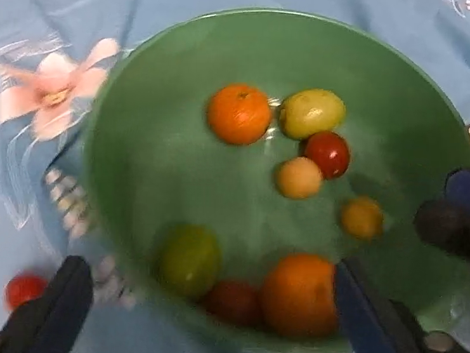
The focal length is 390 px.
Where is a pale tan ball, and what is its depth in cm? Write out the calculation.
Location: (299, 177)
Edges: (276, 186), (321, 171)
Apparent size = √((321 - 276)² + (186 - 171)²) = 47 px
Real size ≈ 2.9 cm
Distance = focal length · real size / apparent size = 390 · 2.9 / 47 = 24.1 cm
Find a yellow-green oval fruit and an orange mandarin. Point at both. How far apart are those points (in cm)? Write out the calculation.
Yellow-green oval fruit: pixel (312, 113), depth ≈ 25.1 cm
Orange mandarin: pixel (239, 113), depth ≈ 24.6 cm
Offset across the image ≈ 4.9 cm
Depth offset = 25.1 - 24.6 = 0.5 cm
Straight-line distance = √(offset across the image² + depth offset²) = √(4.9² + 0.5²) = 4.9 cm
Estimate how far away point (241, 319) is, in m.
0.18
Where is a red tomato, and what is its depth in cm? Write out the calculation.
Location: (328, 153)
Edges: (311, 134), (345, 170)
Apparent size = √((345 - 311)² + (170 - 134)²) = 50 px
Real size ≈ 3.2 cm
Distance = focal length · real size / apparent size = 390 · 3.2 / 50 = 25.0 cm
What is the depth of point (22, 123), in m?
0.23
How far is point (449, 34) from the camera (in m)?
0.38
